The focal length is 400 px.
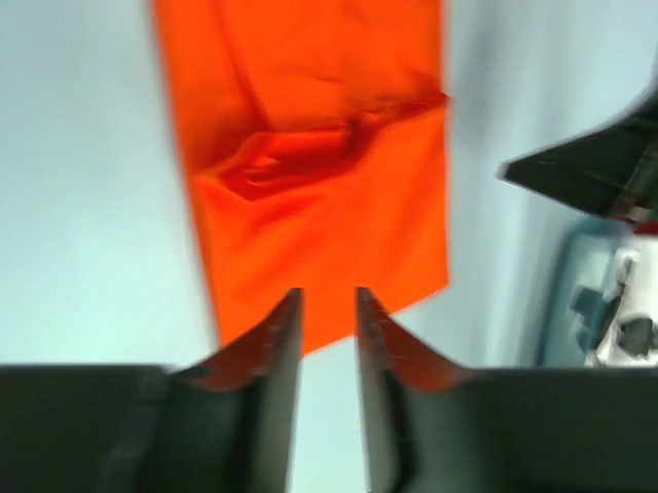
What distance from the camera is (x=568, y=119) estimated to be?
0.47 m

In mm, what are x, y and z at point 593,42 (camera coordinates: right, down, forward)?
(300, -227, 457)

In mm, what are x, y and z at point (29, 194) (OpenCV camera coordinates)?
(-162, -25, 215)

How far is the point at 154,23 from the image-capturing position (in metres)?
0.23

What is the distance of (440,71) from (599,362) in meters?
0.44

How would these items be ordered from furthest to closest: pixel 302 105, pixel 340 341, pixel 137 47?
pixel 340 341 → pixel 302 105 → pixel 137 47

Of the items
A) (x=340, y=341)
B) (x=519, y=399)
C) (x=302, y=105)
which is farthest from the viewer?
(x=340, y=341)

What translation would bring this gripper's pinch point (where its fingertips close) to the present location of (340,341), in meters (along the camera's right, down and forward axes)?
(0.011, 0.073, 0.215)

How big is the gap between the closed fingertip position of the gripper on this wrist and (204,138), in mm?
149

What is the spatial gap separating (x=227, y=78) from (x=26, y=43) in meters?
0.10

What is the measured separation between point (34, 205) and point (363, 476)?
0.41m

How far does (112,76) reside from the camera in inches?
8.77

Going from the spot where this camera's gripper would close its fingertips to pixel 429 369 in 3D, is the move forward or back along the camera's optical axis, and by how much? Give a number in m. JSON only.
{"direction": "back", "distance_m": 0.074}

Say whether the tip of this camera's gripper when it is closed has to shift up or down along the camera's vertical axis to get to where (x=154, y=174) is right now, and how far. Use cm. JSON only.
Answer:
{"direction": "up", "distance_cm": 6.0}

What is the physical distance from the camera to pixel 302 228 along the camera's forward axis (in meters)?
0.30

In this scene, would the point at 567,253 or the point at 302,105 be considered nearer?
the point at 302,105

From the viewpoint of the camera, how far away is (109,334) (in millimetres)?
256

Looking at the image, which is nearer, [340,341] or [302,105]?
[302,105]

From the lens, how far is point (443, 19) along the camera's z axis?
32.5cm

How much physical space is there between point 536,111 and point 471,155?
10.8 centimetres

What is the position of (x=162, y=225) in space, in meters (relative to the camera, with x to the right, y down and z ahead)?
(-0.108, -0.011, 0.257)

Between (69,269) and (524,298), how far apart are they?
503 mm

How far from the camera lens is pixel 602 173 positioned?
0.27 meters

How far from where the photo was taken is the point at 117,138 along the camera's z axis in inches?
9.12

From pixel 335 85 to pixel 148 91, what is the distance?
120 millimetres

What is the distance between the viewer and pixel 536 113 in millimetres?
434
